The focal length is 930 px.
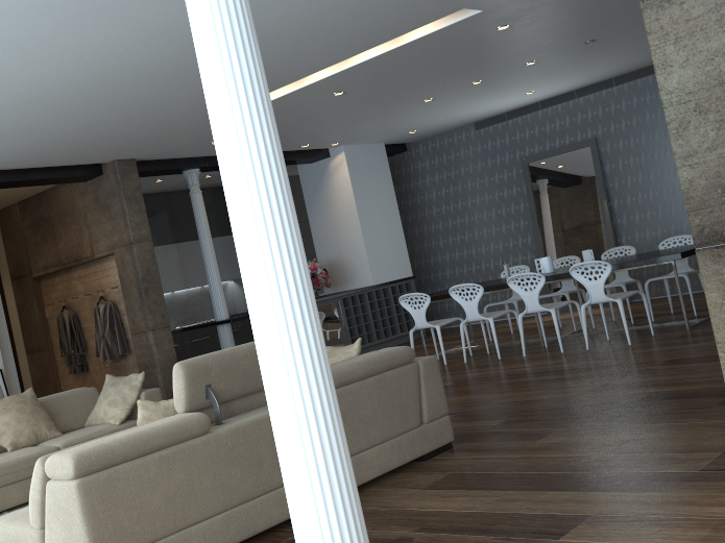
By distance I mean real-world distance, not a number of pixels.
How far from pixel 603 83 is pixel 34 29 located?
885 cm

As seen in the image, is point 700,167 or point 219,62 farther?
point 700,167

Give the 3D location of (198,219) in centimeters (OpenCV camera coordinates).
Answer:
(-208, -66, 1169)

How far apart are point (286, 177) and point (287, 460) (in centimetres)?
71

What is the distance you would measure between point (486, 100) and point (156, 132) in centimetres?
463

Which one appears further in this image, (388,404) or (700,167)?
(388,404)

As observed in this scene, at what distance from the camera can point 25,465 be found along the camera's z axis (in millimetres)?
6756

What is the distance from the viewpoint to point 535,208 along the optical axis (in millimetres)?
13328

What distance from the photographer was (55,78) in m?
6.52

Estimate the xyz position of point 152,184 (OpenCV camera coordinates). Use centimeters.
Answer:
(-299, -123, 1306)

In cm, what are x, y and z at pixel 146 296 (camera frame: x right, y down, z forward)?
(-244, 28, 1039)

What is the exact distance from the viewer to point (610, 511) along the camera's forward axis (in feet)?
12.8

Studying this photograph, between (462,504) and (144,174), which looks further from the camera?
(144,174)

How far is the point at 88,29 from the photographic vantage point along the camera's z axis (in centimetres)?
560

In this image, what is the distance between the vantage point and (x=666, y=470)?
4.34 metres

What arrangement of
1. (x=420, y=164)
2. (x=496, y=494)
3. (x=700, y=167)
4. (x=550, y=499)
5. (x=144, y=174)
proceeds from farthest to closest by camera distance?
(x=420, y=164) → (x=144, y=174) → (x=496, y=494) → (x=550, y=499) → (x=700, y=167)

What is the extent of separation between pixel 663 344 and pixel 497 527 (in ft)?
15.5

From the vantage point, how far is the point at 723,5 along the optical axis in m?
3.55

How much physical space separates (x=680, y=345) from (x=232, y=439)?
482 centimetres

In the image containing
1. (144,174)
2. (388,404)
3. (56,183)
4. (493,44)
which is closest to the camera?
(388,404)

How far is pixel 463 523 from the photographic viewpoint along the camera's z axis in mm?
4164

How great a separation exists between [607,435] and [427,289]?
9.69 m

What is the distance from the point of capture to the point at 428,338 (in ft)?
44.9
